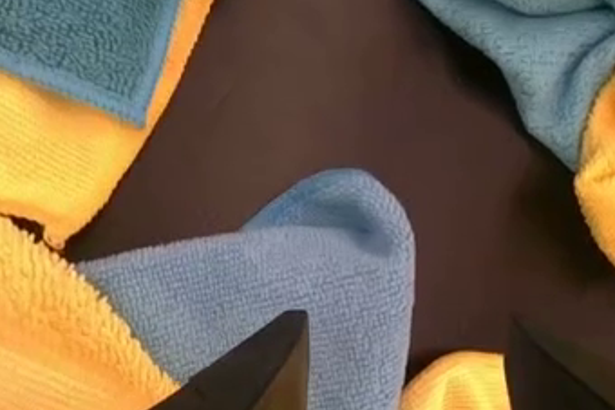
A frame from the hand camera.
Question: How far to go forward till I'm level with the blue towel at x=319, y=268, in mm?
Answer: 58 millimetres or so.

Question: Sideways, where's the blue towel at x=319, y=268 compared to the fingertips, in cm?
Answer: From here, 2.2 centimetres left.

